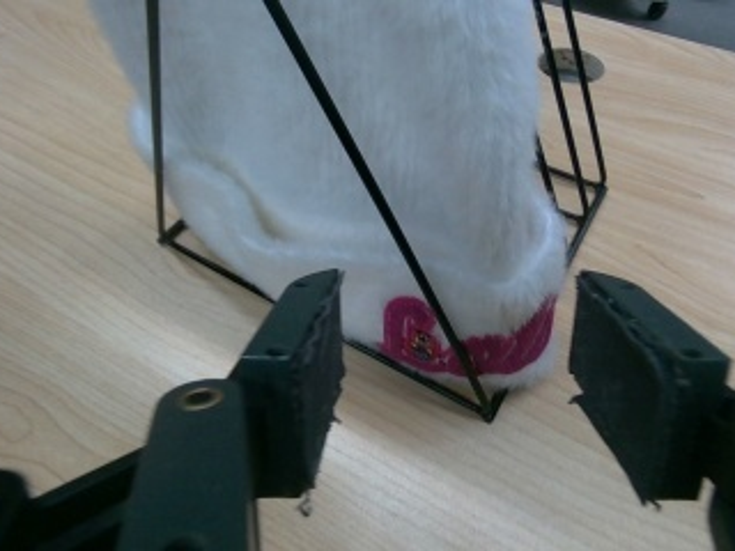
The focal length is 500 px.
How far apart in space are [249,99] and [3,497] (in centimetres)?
15.4

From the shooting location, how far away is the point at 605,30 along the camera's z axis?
387 mm

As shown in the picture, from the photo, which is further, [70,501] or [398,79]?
[398,79]

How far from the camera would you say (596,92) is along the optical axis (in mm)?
335

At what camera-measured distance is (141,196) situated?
0.297 metres

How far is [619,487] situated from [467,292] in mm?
98

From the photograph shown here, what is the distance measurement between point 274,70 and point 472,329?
0.113 meters

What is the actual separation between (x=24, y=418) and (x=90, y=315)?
2.01 inches

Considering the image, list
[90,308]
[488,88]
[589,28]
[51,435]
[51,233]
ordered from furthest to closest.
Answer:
[589,28]
[51,233]
[90,308]
[51,435]
[488,88]

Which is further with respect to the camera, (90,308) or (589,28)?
(589,28)

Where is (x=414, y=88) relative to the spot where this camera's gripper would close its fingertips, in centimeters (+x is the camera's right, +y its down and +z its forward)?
(-0.6, -6.3, 3.2)

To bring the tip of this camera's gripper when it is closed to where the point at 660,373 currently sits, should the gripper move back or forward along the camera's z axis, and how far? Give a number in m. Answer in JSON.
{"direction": "back", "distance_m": 0.043}

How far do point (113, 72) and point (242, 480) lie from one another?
0.402 metres

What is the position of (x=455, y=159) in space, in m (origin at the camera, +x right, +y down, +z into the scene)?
(0.027, -0.035, 0.149)

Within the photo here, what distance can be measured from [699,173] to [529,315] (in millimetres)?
191

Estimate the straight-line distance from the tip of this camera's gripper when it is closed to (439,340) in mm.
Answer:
83

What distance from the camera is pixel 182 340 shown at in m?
0.236

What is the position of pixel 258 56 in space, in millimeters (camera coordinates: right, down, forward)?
(-36, -74, 171)

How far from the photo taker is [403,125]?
151mm

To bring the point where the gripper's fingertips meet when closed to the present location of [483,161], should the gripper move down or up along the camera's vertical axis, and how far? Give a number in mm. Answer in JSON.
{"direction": "up", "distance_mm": 42}

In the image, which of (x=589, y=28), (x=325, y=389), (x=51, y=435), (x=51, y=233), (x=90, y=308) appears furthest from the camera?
(x=589, y=28)

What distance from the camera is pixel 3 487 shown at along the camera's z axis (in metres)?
0.060

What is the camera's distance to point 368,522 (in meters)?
0.184

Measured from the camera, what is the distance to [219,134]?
0.204 m

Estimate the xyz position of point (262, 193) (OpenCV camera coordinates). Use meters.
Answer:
(-0.042, -0.033, 0.208)

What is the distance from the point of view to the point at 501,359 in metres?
0.190

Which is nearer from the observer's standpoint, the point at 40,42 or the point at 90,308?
the point at 90,308
